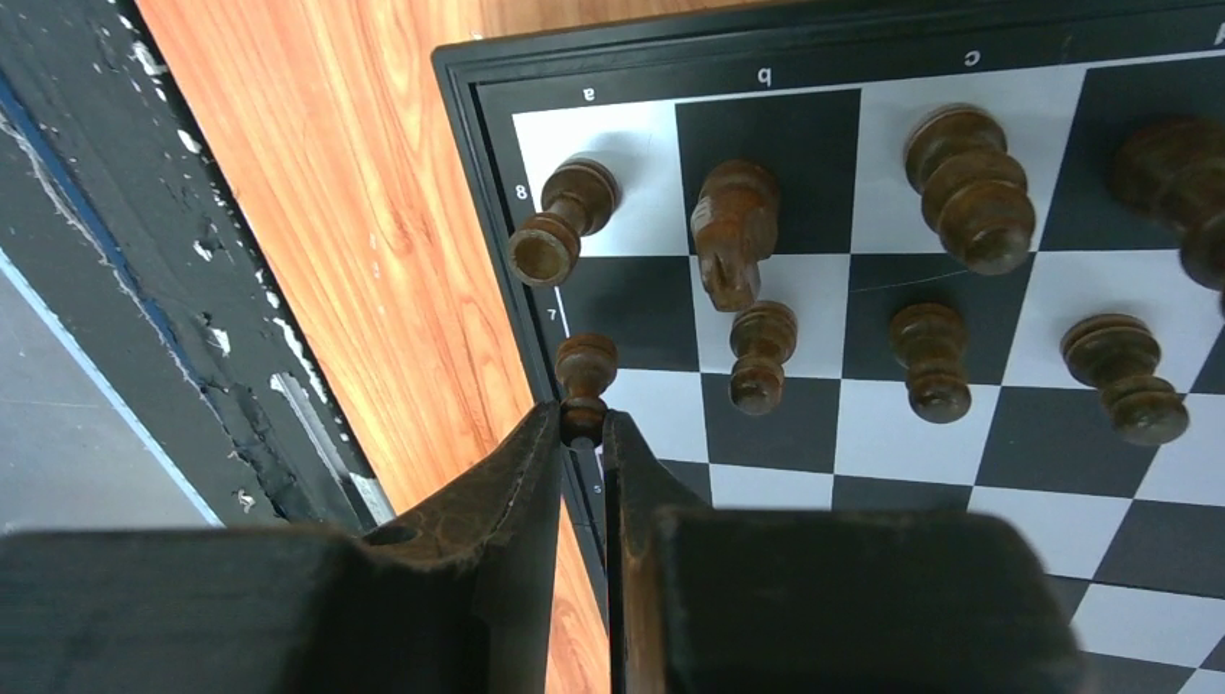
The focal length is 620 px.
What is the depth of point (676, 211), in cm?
14.0
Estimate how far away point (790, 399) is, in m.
0.164
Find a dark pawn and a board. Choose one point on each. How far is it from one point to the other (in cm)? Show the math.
Dark pawn: pixel (1111, 350), depth: about 12.5 cm
Board: pixel (802, 100), depth: about 11.9 cm
Gap across the image: about 8.1 cm
Depth gap = 12.5 - 11.9 = 0.6 cm
Straight-line distance = sqrt(gap across the image^2 + depth gap^2) = sqrt(8.1^2 + 0.6^2) = 8.1 cm
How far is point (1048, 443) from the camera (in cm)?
15.1
